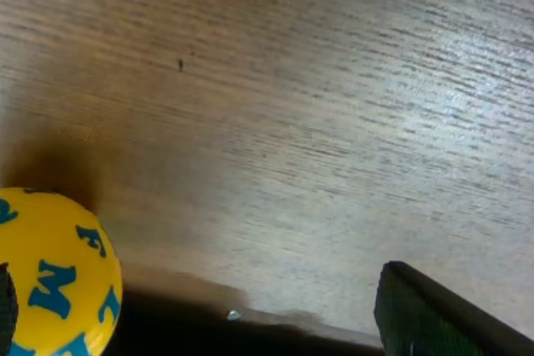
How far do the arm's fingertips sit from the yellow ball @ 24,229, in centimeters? 6.0 cm
